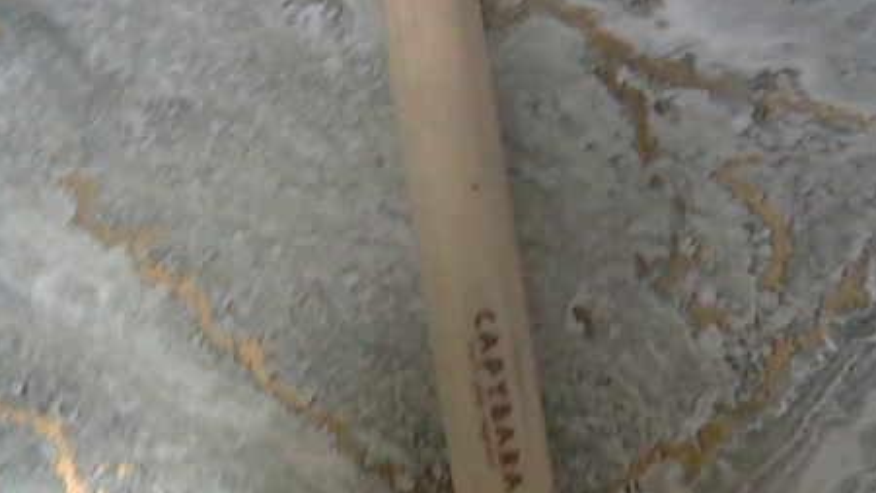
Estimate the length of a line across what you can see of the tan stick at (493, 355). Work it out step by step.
Actual span: about 1.1 cm
Endpoints: (436, 364), (532, 349)
Span in the image = sqrt((532 - 436)^2 + (364 - 349)^2) = 97 px
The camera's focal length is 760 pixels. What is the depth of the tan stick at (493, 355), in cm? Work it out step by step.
Depth = focal length * actual span / span in the image = 760 * 1.1 / 97 = 8.6 cm
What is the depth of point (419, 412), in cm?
9.4
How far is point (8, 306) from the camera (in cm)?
9.6
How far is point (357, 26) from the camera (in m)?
0.084
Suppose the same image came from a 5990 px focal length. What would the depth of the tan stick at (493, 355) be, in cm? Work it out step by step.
Depth = focal length * actual span / span in the image = 5990 * 1.1 / 97 = 67.9 cm
